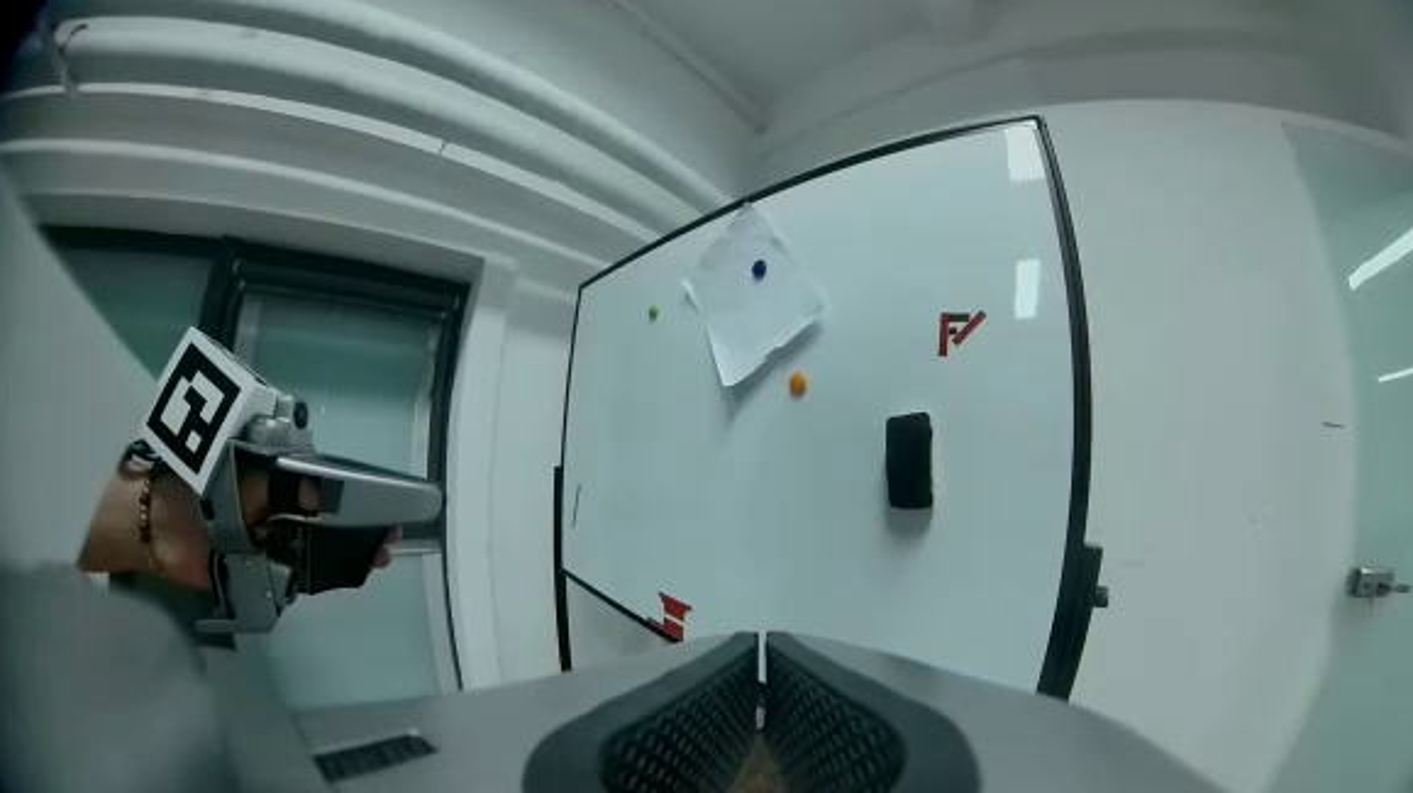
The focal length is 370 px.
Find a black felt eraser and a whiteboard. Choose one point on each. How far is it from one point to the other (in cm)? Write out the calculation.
Black felt eraser: pixel (909, 435), depth ≈ 42.1 cm
Whiteboard: pixel (740, 503), depth ≈ 61.4 cm
Difference in the image plane ≈ 23.6 cm
Depth difference = 61.4 − 42.1 = 19.3 cm
Straight-line distance = √(difference in the image plane² + depth difference²) = √(23.6² + 19.3²) = 30.5 cm
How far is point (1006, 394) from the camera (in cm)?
38.3
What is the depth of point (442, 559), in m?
1.103
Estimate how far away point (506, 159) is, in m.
0.767
